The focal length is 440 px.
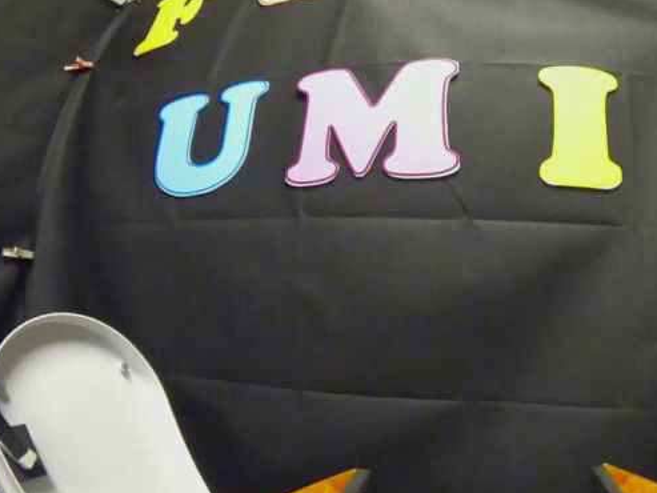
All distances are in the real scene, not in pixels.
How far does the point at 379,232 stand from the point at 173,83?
80.9 centimetres

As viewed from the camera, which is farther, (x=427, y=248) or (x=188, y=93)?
(x=188, y=93)

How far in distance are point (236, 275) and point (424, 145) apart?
458mm

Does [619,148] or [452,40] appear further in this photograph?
[452,40]

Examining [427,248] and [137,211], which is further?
[137,211]

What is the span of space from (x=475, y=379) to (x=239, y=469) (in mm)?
555

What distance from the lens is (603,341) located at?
0.596 metres

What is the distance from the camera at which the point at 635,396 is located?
55.6cm

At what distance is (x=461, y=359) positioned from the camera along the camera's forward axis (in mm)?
682

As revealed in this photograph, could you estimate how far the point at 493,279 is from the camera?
2.241 feet

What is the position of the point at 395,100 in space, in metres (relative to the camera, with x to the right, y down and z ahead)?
(0.110, -0.331, 0.819)

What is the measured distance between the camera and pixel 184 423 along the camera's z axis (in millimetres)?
877

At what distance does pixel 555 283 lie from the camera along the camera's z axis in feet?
2.114

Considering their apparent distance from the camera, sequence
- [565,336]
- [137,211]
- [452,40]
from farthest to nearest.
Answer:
1. [137,211]
2. [452,40]
3. [565,336]

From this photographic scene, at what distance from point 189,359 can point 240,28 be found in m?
0.949

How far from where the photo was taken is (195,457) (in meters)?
0.858

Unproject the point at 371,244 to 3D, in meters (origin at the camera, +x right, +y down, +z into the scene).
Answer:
(0.075, -0.004, 0.776)

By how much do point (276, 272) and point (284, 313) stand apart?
0.296 ft

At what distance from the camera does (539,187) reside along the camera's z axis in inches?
26.76

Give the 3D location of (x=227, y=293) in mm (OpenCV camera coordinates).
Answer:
(-211, 102, 877)

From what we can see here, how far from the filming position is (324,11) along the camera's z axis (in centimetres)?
96.3

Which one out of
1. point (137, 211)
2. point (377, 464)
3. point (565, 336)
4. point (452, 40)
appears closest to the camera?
point (565, 336)

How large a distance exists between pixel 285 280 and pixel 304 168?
0.818 ft
